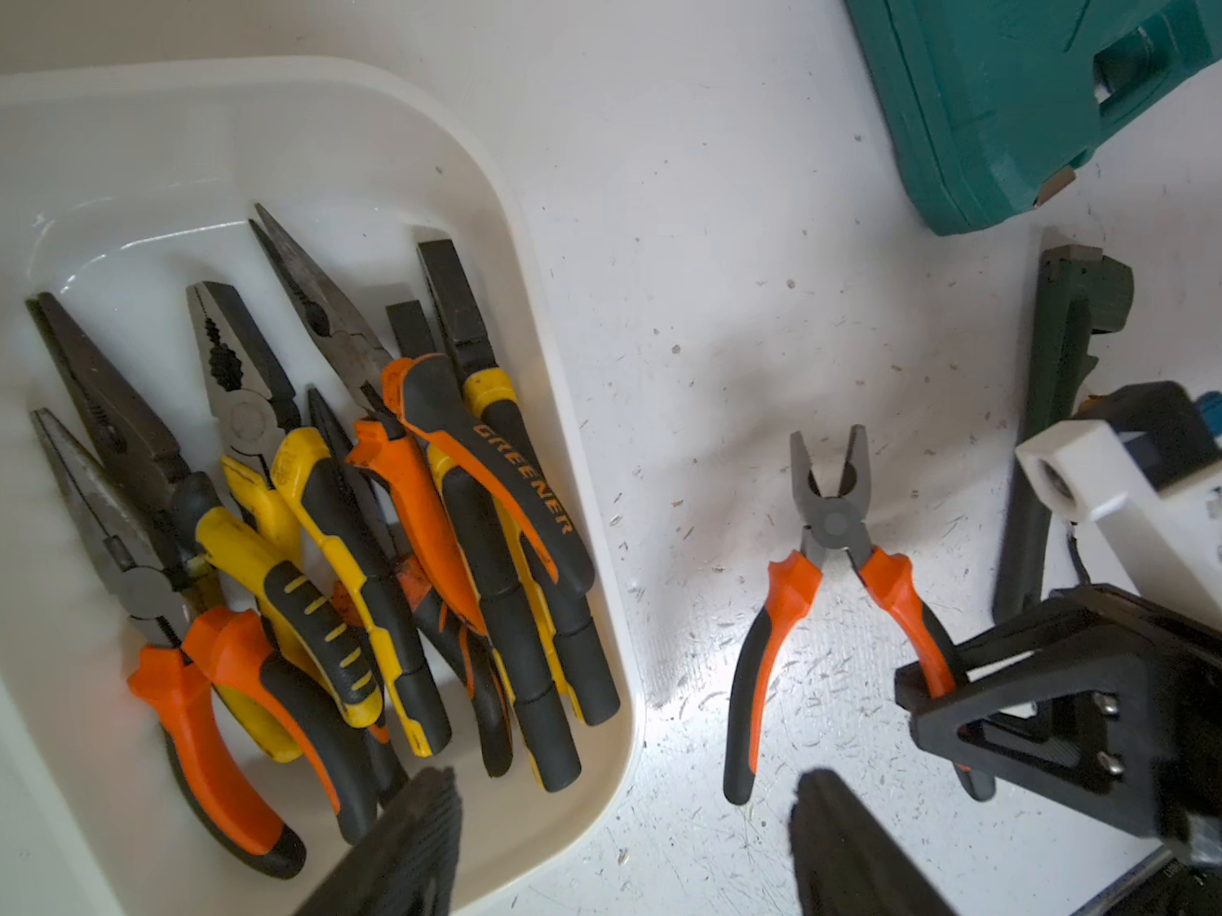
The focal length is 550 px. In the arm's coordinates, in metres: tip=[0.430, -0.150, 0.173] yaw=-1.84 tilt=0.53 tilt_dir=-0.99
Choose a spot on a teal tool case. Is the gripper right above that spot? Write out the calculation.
Teal tool case: at (1033, 100)
Going straight down, the gripper lands at: (522, 617)
Error right in the picture ≈ 0.231 m
Error up in the picture ≈ 0.199 m
Picture right, in the arm's axes = (cos(yaw), sin(yaw)) = (cos(-1.84), sin(-1.84)) = (-0.266, -0.964)
Picture up, in the arm's axes = (-sin(yaw), cos(yaw)) = (0.964, -0.266)
Move = error right × picture right + error up × picture up = 0.231 × (-0.266, -0.964) + 0.199 × (0.964, -0.266) = (0.130, -0.276) m
New position = tip + move = (0.430, -0.150) + (0.130, -0.276) = (0.560, -0.426) m
Distance to move = √(0.130² + (-0.276)²) = 0.305 m
Lined up (within 0.02 m)? 0.305 ≥ 0.02, so no
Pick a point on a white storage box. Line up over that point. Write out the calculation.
White storage box: at (103, 126)
Going straight down, the gripper lands at: (522, 617)
Error right in the picture ≈ -0.106 m
Error up in the picture ≈ 0.135 m
Picture right, in the arm's axes = (cos(yaw), sin(yaw)) = (cos(-1.84), sin(-1.84)) = (-0.266, -0.964)
Picture up, in the arm's axes = (-sin(yaw), cos(yaw)) = (0.964, -0.266)
Move = error right × picture right + error up × picture up = -0.106 × (-0.266, -0.964) + 0.135 × (0.964, -0.266) = (0.158, 0.066) m
New position = tip + move = (0.430, -0.150) + (0.158, 0.066) = (0.588, -0.084) m
Distance to move = √(0.158² + 0.066²) = 0.171 m
Lined up before the move (within 0.02 m)? 0.171 ≥ 0.02, so no
